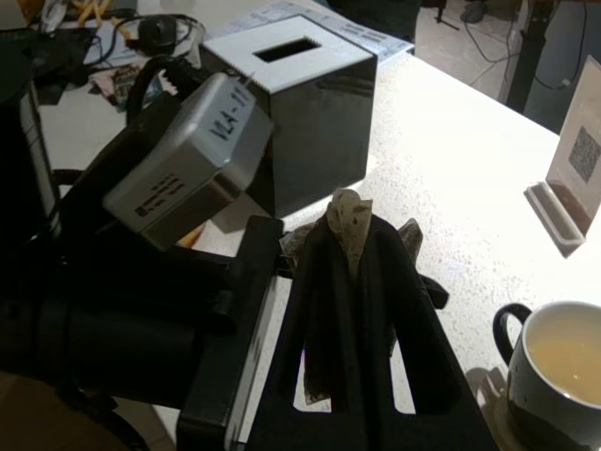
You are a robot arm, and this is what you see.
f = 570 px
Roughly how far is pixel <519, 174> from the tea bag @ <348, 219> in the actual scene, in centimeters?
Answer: 62.5cm
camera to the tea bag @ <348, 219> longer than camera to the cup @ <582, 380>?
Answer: no
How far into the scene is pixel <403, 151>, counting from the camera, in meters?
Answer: 0.722m
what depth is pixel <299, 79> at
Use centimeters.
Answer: 56.2cm
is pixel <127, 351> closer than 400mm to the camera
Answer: yes
